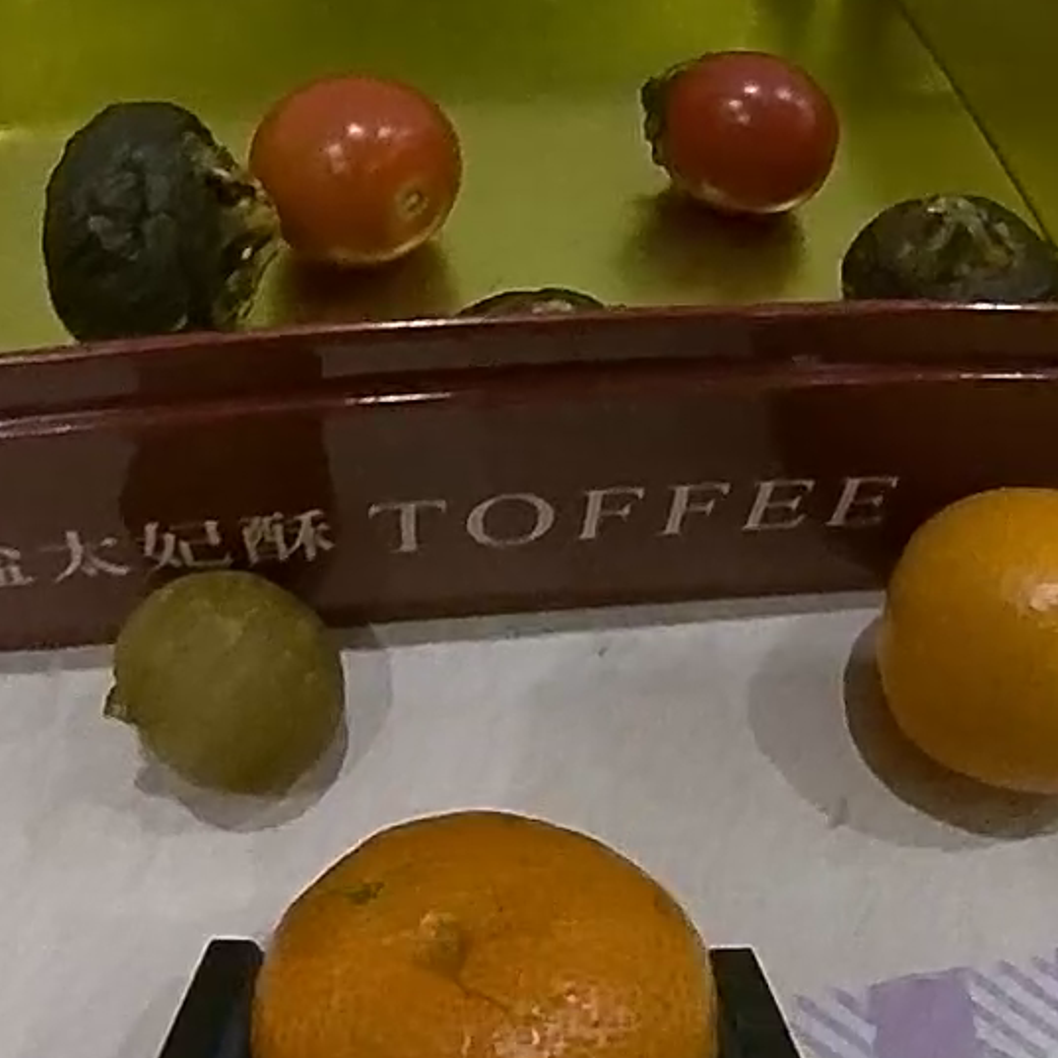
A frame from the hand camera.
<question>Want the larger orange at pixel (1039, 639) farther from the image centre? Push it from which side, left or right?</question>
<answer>left</answer>
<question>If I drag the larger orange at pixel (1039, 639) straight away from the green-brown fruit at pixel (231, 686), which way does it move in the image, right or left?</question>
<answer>right</answer>
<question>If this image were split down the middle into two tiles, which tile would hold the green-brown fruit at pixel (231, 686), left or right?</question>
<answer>left</answer>
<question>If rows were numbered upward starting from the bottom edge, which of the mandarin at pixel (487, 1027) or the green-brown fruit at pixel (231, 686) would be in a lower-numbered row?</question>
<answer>the mandarin</answer>
